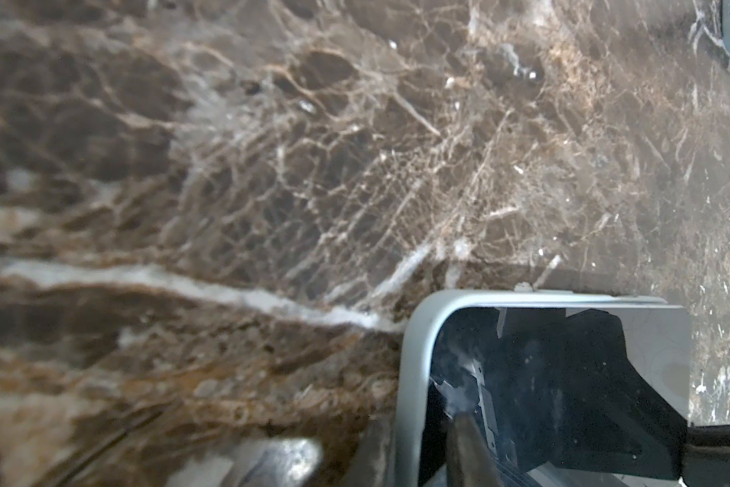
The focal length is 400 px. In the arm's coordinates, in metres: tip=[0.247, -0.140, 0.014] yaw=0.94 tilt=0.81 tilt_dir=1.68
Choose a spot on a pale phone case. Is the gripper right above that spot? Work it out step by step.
Pale phone case: pixel (411, 350)
Spot straight below the gripper: (415, 442)
Offset right in the picture ≈ 0.000 m
Offset up in the picture ≈ 0.020 m
Picture right, in the arm's axes = (cos(yaw), sin(yaw)) = (cos(0.94), sin(0.94)) = (0.590, 0.808)
Picture up, in the arm's axes = (-sin(yaw), cos(yaw)) = (-0.808, 0.590)
Move = offset right × picture right + offset up × picture up = 0.000 × (0.590, 0.808) + 0.020 × (-0.808, 0.590) = (-0.016, 0.012) m
Goal = tip + move = (0.247, -0.140) + (-0.016, 0.012) = (0.231, -0.128) m
Length of the move = √((-0.016)² + 0.012²) = 0.02000 m
Lined up (within 0.02 m)? 0.02000 ≥ 0.02, so no
